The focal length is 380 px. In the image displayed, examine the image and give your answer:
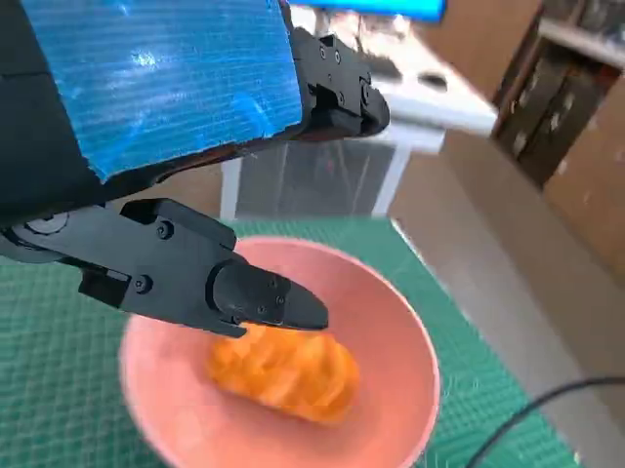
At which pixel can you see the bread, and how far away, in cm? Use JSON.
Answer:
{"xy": [289, 370], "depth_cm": 25.5}

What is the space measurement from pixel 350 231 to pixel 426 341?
0.277 metres

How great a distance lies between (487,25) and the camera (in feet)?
9.106

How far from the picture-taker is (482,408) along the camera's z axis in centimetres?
34.6

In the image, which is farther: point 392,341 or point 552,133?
point 552,133

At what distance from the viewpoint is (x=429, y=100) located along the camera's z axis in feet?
3.077

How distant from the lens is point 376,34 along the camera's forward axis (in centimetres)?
126.1

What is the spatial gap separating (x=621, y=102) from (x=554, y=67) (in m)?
0.617

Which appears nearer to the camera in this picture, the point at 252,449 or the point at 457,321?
the point at 252,449

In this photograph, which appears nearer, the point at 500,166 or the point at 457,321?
the point at 457,321

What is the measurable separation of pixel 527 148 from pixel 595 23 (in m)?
0.751

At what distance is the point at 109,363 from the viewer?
0.305 metres

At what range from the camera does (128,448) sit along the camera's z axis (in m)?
0.260

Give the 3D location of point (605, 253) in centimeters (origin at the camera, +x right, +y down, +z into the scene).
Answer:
(138.5, 7.7, 178.0)

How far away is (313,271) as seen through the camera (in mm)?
314

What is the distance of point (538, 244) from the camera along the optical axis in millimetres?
1881

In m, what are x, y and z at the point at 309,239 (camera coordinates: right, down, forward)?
(-0.003, 0.004, 0.488)

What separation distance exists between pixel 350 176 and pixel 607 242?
1.347 metres

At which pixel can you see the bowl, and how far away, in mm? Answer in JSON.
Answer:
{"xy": [391, 322], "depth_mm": 286}
